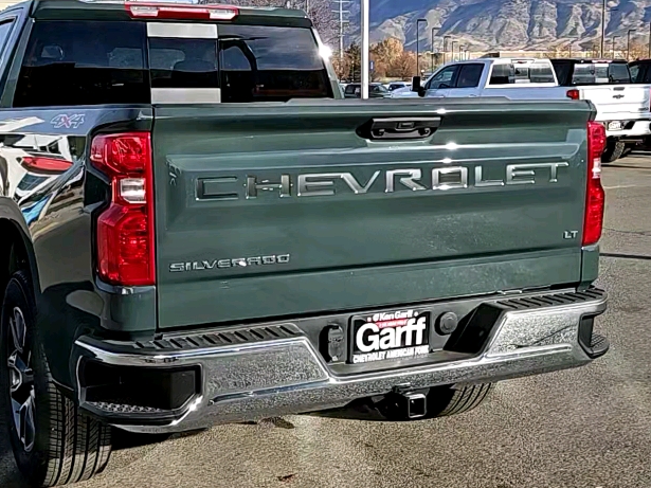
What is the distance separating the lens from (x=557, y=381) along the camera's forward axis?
18.1 feet

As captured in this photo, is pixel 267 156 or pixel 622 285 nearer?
pixel 267 156

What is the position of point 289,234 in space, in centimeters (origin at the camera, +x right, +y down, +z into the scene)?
(-12, -3, 341)

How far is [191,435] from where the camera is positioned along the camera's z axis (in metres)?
4.68

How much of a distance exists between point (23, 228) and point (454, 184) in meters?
1.69

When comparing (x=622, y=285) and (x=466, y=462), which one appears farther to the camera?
(x=622, y=285)

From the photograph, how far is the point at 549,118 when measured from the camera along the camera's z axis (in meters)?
3.87

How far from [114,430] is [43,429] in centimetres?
27

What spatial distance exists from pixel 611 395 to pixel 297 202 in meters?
2.63

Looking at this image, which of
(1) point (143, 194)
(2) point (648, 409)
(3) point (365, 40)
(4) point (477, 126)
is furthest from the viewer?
(3) point (365, 40)

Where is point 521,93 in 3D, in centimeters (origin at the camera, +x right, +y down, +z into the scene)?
(367, -282, 1861)

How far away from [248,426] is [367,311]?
4.82 feet

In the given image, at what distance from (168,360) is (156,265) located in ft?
1.02

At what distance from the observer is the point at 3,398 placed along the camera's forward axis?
5093mm

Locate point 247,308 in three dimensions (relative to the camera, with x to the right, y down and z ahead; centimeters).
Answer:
(-27, 22, 340)

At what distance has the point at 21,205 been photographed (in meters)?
3.90

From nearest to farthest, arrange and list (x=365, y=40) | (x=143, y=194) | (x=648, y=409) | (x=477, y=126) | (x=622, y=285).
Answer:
(x=143, y=194), (x=477, y=126), (x=648, y=409), (x=622, y=285), (x=365, y=40)

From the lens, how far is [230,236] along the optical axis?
331cm

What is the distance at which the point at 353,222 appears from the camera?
11.6 feet

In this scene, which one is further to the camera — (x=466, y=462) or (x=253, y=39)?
(x=253, y=39)

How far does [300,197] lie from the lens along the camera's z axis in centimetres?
338

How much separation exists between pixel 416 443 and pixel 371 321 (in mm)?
1212

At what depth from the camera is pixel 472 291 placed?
3831 millimetres
